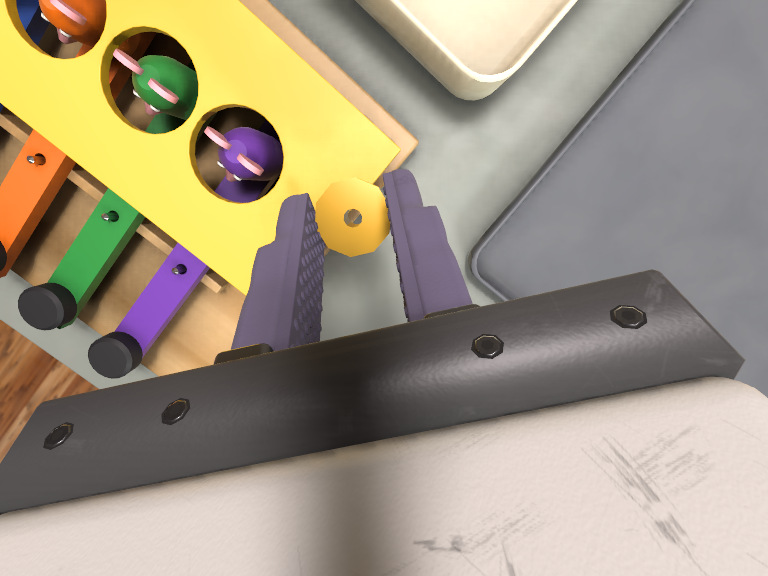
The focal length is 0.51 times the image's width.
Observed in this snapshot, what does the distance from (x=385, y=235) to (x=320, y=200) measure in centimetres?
2.6

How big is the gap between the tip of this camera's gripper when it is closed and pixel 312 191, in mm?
42

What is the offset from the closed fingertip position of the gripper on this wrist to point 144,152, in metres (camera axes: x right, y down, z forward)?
(-0.095, -0.030, 0.031)

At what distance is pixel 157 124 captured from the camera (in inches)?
8.38

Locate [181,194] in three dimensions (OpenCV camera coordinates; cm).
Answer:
(-9.2, -4.3, 18.4)

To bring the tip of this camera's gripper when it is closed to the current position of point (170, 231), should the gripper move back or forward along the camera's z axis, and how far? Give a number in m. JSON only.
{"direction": "forward", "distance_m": 0.039}

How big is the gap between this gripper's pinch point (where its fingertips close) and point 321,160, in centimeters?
4.3

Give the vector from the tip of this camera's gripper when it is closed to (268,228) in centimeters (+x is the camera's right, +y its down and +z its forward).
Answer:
(-4.2, 0.3, 3.8)

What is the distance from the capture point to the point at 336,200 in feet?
0.465

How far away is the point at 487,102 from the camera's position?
0.801 ft

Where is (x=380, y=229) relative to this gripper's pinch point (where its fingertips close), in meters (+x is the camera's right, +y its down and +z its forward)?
(0.010, 0.009, -0.005)

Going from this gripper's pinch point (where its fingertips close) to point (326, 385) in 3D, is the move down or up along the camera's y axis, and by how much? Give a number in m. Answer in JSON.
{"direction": "down", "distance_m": 0.045}

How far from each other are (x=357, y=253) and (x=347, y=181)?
2.5 centimetres

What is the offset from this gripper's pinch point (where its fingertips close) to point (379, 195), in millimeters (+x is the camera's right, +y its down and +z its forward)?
(10, -2, -8)

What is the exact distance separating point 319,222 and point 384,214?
0.077ft

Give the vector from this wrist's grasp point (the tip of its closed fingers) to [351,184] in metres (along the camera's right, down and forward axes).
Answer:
(0.000, -0.006, -0.009)

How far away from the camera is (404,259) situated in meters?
0.102

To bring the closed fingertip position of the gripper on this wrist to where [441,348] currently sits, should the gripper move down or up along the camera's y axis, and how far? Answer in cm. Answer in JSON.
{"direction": "down", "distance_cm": 4.0}

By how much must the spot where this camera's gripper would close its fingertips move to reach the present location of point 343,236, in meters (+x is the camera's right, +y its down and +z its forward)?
(-0.003, 0.012, -0.004)

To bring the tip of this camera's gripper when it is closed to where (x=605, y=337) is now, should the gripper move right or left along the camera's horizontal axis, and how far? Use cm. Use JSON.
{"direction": "right", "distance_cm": 4.3}
